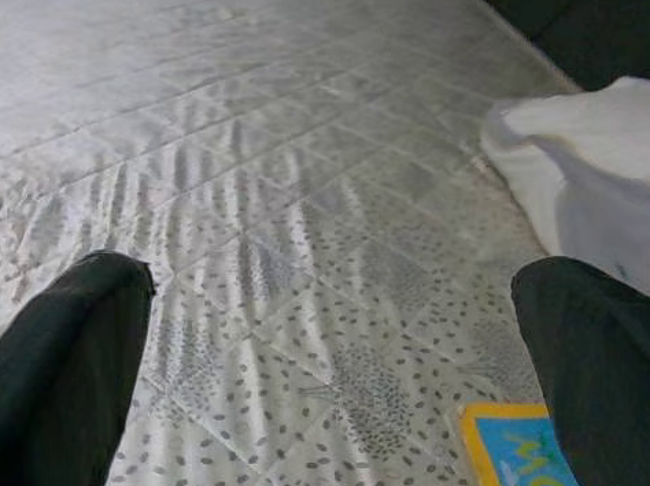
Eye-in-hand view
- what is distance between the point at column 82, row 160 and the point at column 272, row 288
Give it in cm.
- Approximately 30.4 cm.
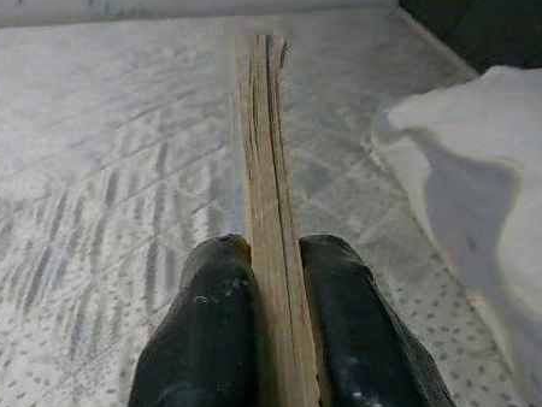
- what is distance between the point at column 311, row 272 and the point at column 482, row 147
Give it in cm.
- Approximately 55.1 cm.
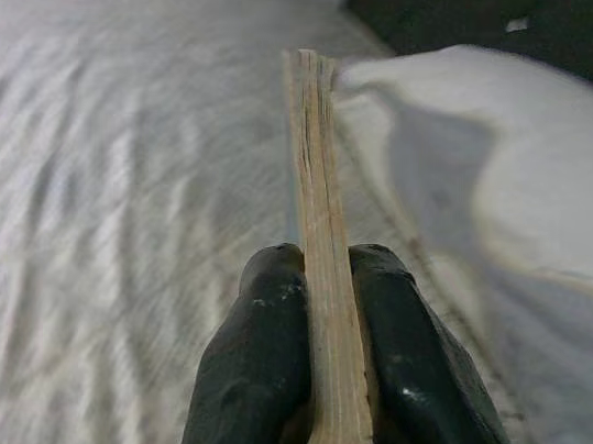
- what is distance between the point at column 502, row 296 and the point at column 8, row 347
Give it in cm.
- Approximately 35.1 cm.
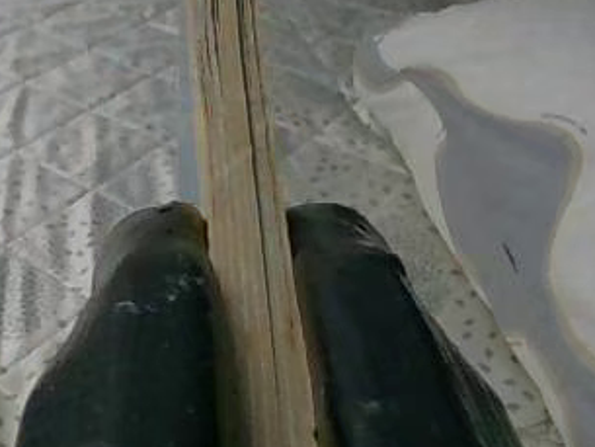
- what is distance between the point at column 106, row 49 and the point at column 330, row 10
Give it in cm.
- Approximately 28.3 cm.
